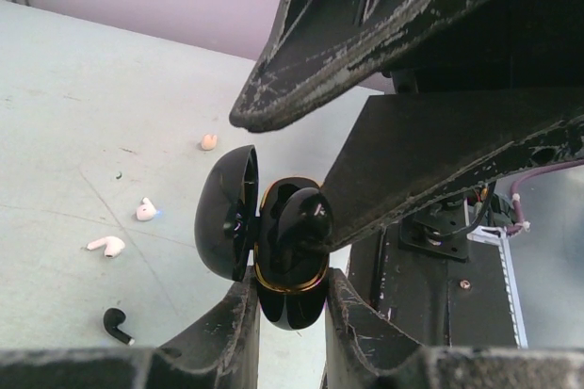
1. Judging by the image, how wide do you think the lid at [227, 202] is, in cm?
Maybe 1.7 cm.
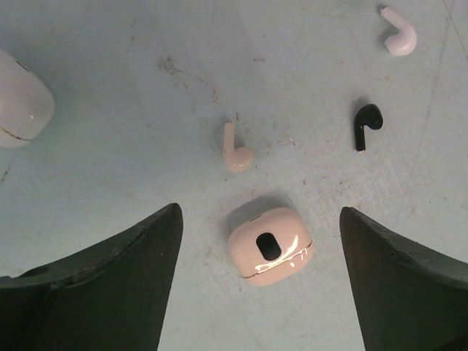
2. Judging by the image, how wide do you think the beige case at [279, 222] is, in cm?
Maybe 5.2 cm.
